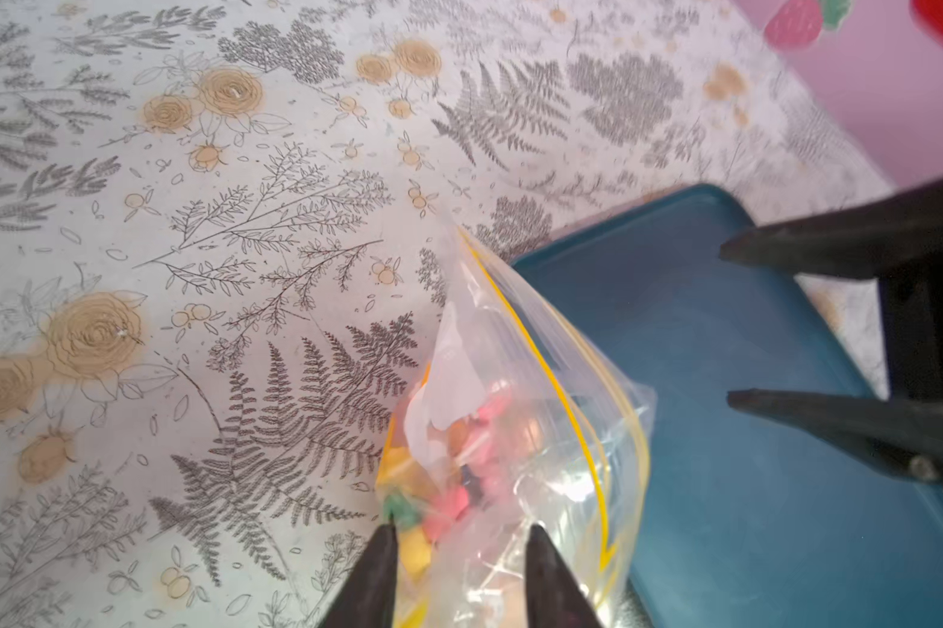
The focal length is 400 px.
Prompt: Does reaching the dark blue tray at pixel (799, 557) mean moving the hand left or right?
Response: right

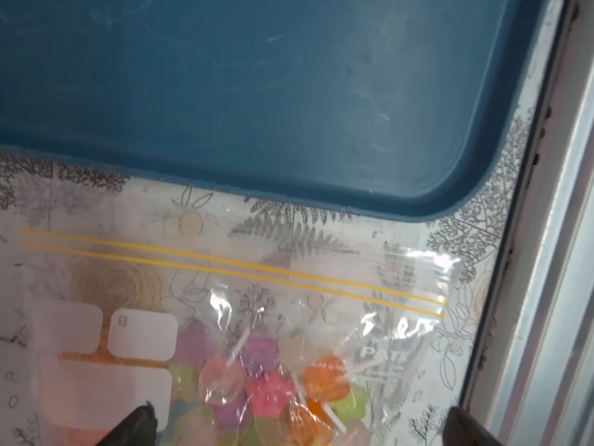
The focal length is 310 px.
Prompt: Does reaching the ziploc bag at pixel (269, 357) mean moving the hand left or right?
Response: left

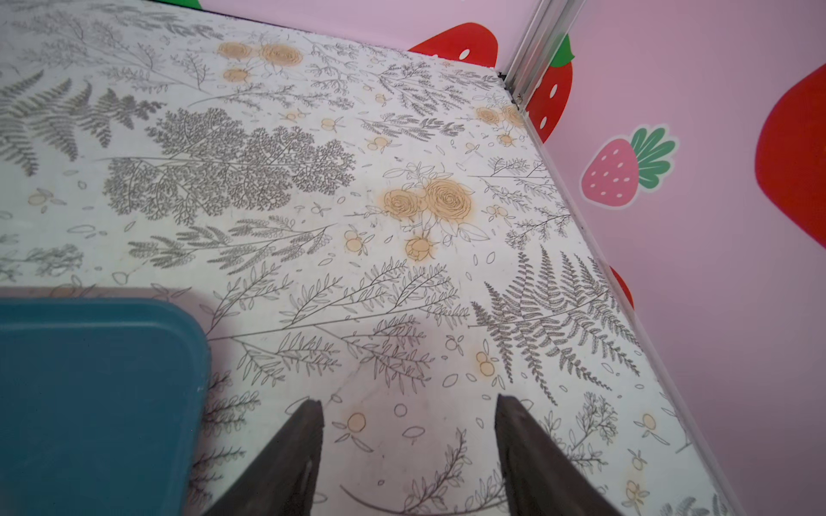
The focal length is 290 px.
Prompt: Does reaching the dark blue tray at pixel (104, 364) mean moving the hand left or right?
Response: left

